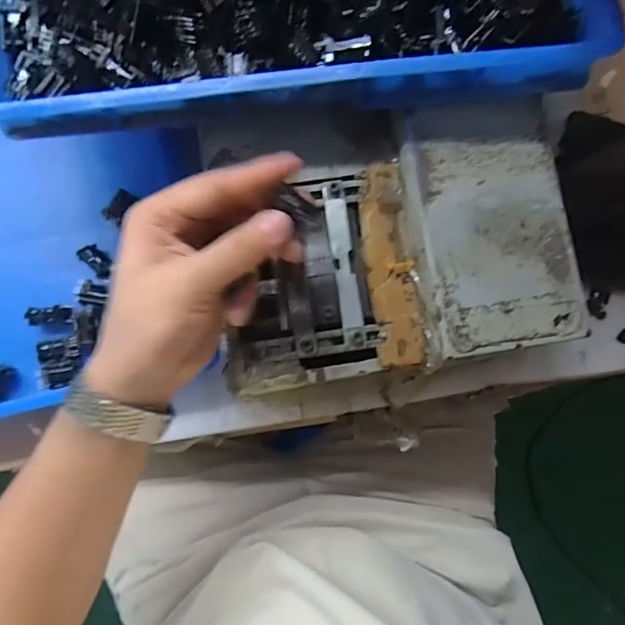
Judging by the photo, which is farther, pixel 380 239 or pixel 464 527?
pixel 464 527

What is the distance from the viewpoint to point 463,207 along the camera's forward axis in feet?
1.11

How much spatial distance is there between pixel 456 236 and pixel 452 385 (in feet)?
0.47

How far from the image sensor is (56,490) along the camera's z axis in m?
0.27

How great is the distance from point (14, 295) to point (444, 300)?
392 mm

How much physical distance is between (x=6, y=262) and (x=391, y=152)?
366 mm

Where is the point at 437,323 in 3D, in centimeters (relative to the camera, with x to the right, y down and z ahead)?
(8.5, 0.8, 33.2)

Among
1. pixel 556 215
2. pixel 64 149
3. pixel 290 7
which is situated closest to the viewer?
pixel 290 7

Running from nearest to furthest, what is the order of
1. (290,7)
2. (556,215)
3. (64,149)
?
1. (290,7)
2. (556,215)
3. (64,149)

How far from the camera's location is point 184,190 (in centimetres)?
26.0

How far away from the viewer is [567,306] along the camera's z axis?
0.34 metres

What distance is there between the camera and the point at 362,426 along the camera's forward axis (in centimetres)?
42.7

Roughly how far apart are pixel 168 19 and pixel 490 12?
0.20m

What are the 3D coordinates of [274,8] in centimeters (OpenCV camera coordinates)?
(-2.4, -19.2, 30.8)

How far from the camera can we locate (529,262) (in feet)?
1.11

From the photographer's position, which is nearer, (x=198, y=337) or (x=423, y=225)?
(x=198, y=337)

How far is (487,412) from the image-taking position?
0.43m

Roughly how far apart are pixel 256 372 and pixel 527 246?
0.21 meters

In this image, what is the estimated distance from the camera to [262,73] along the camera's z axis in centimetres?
30.4

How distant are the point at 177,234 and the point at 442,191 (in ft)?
0.61

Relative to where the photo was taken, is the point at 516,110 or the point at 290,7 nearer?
the point at 290,7

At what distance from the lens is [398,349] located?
0.34 m

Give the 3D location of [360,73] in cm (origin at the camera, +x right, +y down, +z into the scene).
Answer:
(3.0, -14.9, 30.4)
